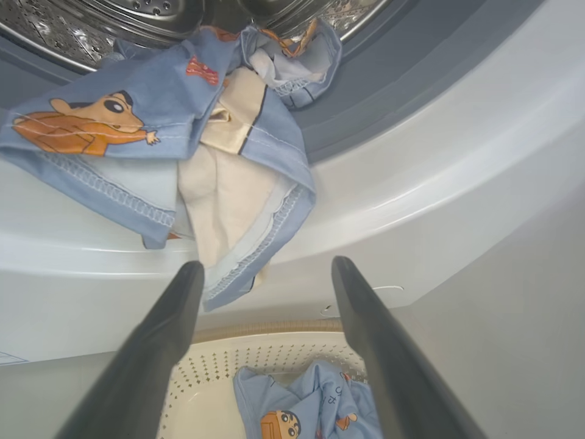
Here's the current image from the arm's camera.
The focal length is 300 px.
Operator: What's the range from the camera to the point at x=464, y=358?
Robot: ~18 in
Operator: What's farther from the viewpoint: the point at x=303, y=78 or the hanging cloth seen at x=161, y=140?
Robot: the point at x=303, y=78
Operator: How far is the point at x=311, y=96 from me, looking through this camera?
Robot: ~7 in
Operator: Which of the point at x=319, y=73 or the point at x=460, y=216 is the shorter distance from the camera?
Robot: the point at x=319, y=73
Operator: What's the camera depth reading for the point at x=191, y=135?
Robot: ~6 in
